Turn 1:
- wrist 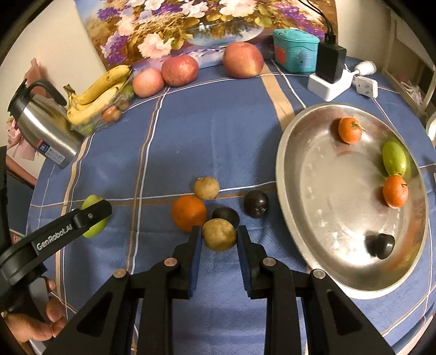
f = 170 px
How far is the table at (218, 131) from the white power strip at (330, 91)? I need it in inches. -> 7.9 inches
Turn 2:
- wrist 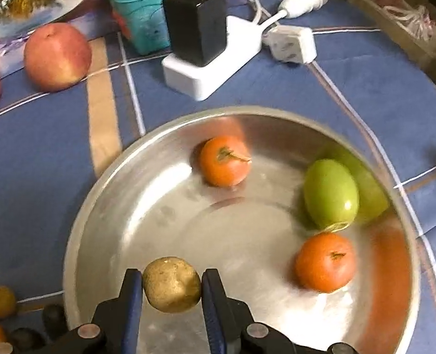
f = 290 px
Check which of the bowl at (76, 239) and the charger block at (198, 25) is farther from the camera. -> the charger block
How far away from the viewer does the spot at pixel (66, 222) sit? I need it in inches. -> 7.8 inches
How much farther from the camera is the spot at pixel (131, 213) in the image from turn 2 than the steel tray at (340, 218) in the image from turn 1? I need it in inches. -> 2.2 inches
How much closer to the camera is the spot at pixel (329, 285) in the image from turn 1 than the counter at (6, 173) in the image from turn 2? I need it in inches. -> 6.5 inches
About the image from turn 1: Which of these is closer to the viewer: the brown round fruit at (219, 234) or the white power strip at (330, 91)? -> the brown round fruit
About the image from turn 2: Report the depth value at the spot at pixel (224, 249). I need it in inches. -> 7.7 inches
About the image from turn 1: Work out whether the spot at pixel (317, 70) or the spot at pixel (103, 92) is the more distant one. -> the spot at pixel (103, 92)
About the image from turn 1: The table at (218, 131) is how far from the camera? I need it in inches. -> 8.6 inches
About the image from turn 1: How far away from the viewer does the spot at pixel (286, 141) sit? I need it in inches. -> 6.1 inches
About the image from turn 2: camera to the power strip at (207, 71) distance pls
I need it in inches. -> 9.7 inches
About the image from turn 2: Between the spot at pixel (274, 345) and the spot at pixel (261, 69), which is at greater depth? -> the spot at pixel (261, 69)
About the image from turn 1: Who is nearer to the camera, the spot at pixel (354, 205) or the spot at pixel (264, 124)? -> the spot at pixel (354, 205)
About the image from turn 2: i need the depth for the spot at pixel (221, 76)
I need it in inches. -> 10.5 inches
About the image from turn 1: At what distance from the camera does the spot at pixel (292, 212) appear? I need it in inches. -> 5.2 inches
